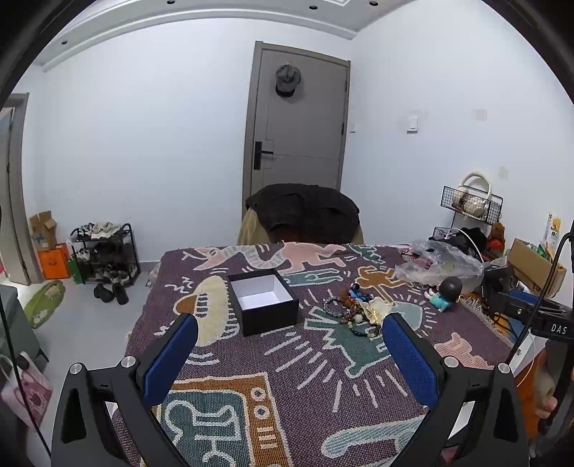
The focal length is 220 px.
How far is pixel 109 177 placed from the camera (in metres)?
1.339

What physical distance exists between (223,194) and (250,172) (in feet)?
0.933

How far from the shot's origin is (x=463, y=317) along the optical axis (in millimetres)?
405

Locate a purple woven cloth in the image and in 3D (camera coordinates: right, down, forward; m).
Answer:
(287,363), at (-0.003, 0.177, 0.313)

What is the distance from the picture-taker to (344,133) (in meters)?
1.771

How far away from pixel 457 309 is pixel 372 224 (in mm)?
1175

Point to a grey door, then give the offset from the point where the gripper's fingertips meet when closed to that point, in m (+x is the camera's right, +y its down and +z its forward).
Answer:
(297, 132), offset (0.074, -1.016, 1.542)

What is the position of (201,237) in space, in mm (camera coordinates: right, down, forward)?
(-763, -110, 1835)

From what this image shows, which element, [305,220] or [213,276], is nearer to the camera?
[213,276]

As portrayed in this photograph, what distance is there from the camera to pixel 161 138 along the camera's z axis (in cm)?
137.8

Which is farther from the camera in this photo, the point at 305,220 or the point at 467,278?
the point at 305,220

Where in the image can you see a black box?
(262, 301)

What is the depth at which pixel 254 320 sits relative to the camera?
1.150 feet

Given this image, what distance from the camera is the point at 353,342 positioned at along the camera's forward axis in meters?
0.360

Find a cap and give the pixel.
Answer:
(287, 80)

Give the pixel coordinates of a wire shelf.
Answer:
[470,204]

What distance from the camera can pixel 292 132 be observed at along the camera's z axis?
1.659 metres

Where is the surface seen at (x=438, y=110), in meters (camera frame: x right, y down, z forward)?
(0.811, -0.755, 0.808)

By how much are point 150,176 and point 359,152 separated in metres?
1.720

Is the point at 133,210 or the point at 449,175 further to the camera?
the point at 133,210

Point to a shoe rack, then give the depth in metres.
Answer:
(104, 251), 1.393 metres

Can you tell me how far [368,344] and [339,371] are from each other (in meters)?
0.088

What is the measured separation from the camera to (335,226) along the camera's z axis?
0.901 metres
